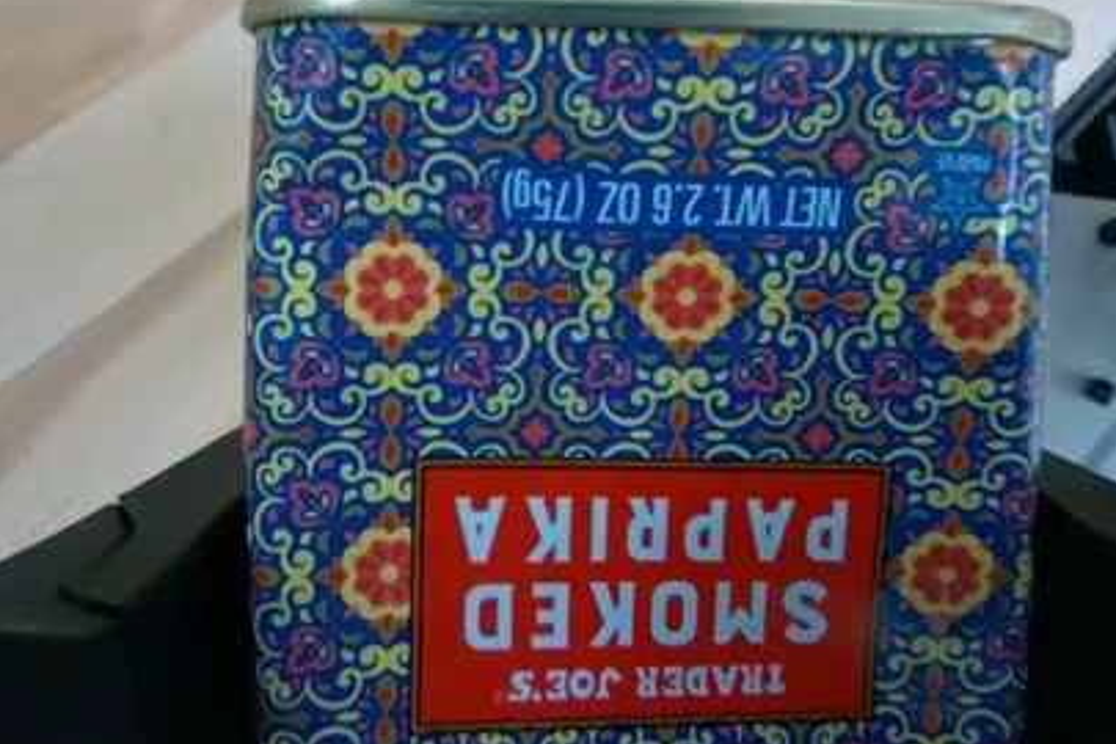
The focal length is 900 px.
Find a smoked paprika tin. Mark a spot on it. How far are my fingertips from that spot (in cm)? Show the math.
Where the fingertips would meet: pixel (611, 424), depth ≈ 11.0 cm
Smoked paprika tin: pixel (651, 216), depth ≈ 6.6 cm
Forward = object depth − fingertip depth = 6.6 − 11.0 = -4.4 cm
Right of the fingertips ≈ -0.1 cm
Down from the fingertips ≈ -2.3 cm
Total distance = √(forward² + right² + down²) = √((-4.4)² + (-0.1)² + (-2.3)²) = 5.0 cm
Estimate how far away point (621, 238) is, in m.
0.07
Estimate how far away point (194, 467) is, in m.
0.08
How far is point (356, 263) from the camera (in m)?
0.07
